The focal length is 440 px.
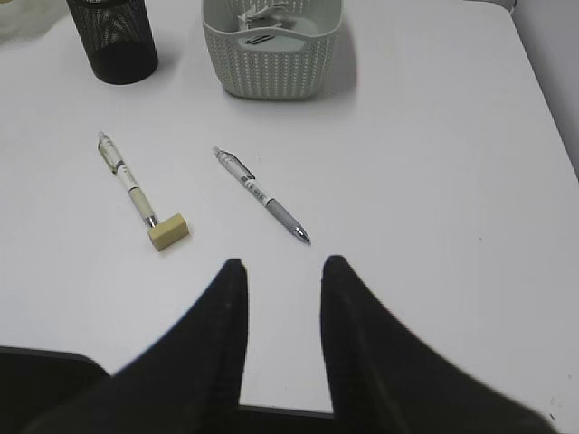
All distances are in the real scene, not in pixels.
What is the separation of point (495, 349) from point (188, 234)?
26.7 centimetres

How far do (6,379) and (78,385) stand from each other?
0.053 metres

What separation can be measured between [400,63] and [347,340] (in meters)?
0.525

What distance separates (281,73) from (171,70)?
15.2 centimetres

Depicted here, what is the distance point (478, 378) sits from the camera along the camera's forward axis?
1.084ft

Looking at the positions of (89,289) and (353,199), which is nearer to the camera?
(89,289)

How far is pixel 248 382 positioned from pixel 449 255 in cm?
20.2

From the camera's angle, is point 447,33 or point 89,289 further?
point 447,33

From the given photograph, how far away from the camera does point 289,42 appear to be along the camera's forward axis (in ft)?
1.488

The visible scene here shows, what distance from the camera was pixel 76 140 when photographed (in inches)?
18.16

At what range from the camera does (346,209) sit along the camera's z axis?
1.374 ft

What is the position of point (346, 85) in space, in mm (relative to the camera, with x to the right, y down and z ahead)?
(66, -137, 528)

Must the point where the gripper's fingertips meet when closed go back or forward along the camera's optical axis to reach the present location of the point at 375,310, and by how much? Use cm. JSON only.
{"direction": "back", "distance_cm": 3.1}

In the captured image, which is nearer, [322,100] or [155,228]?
[155,228]

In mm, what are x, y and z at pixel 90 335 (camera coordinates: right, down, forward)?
(-153, 103, 341)

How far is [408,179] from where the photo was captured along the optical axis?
44.4 centimetres

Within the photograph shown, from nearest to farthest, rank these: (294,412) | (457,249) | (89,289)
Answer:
(294,412), (89,289), (457,249)

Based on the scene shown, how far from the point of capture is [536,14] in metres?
0.598

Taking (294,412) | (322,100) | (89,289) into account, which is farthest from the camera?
(322,100)

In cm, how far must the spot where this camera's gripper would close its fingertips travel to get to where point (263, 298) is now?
24.8

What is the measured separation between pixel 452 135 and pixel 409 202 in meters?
0.111

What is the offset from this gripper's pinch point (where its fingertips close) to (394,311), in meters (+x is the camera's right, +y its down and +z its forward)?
(0.085, 0.064, 0.238)

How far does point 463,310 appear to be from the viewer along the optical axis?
36.2cm

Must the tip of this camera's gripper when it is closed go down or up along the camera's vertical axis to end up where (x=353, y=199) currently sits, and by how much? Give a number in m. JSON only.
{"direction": "up", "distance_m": 0.026}

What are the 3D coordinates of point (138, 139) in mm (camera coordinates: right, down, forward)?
(-159, -63, 465)

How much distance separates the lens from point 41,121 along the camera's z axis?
476mm

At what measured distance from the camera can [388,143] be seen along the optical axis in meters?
0.473
